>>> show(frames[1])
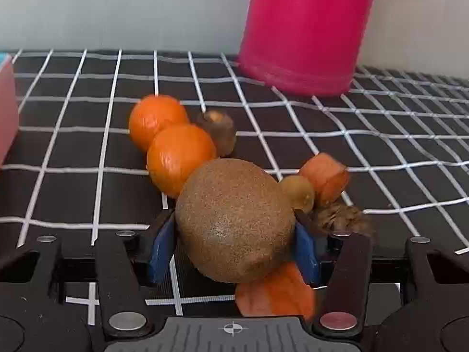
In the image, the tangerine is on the left.
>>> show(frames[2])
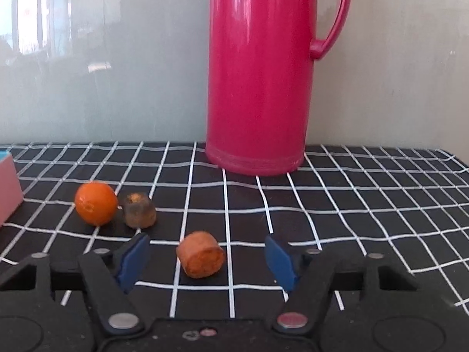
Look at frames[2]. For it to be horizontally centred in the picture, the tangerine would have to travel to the right.
